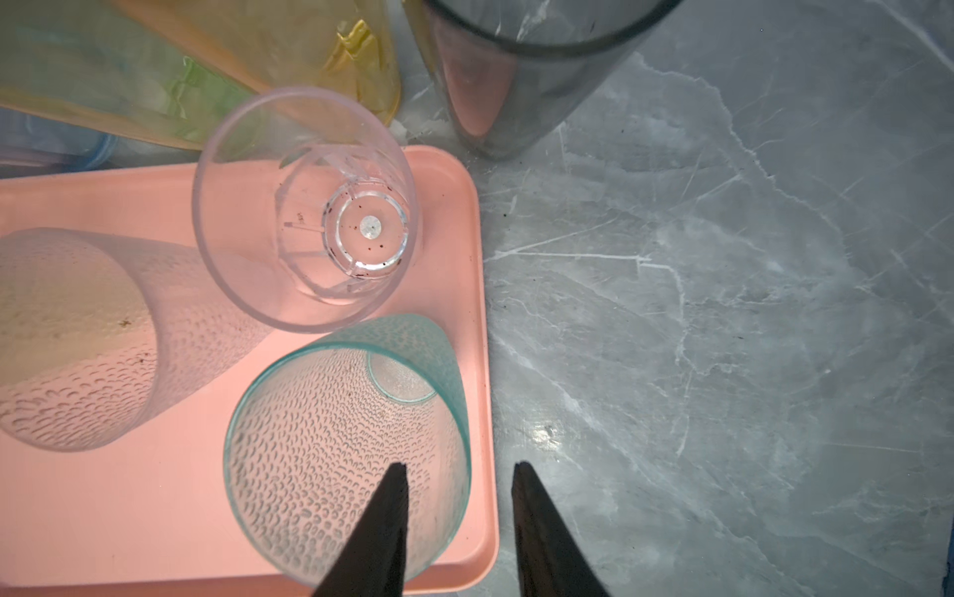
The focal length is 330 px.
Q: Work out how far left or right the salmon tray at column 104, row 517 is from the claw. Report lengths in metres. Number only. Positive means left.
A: 0.255
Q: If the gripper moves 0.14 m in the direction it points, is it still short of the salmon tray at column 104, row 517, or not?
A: No
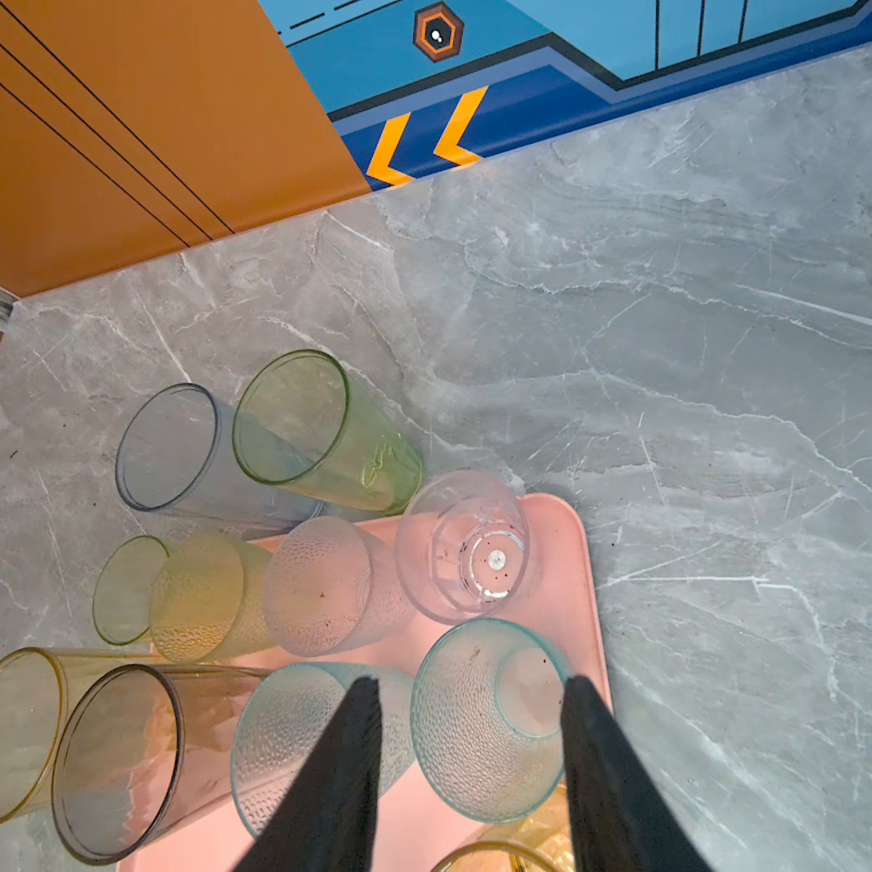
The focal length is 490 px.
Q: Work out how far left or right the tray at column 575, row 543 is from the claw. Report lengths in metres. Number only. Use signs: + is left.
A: -0.066
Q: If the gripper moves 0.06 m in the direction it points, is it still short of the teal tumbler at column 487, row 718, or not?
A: Yes
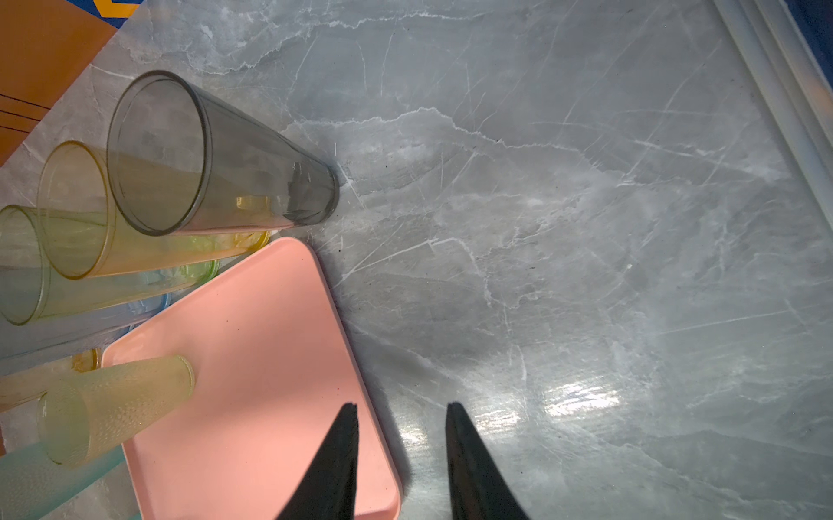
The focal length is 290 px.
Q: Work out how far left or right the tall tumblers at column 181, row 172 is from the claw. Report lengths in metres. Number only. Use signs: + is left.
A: 0.159
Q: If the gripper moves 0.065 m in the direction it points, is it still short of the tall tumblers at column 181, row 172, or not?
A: Yes
